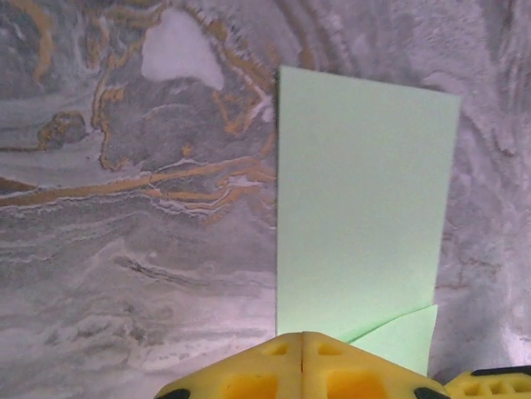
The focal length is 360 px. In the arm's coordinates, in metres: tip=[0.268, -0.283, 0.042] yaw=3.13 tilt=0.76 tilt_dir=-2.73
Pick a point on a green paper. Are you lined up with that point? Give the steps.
Green paper: pixel (363, 209)
Going straight down, the gripper lands at: (242, 317)
Gap right in the image ~ 0.058 m
Gap up in the image ~ 0.030 m
Image right, in the arm's axes = (cos(yaw), sin(yaw)) = (cos(3.13), sin(3.13)) = (-1.000, 0.012)
Image up, in the arm's axes = (-sin(yaw), cos(yaw)) = (-0.012, -1.000)
Move = gap right * image right + gap up * image up = 0.058 * (-1.000, 0.012) + 0.030 * (-0.012, -1.000) = (-0.058, -0.029) m
Goal = tip + move = (0.268, -0.283) + (-0.058, -0.029) = (0.210, -0.312) m
Distance to move = sqrt((-0.058)**2 + (-0.029)**2) = 0.065 m
Lined up (within 0.02 m)? 0.065 >= 0.02, so no
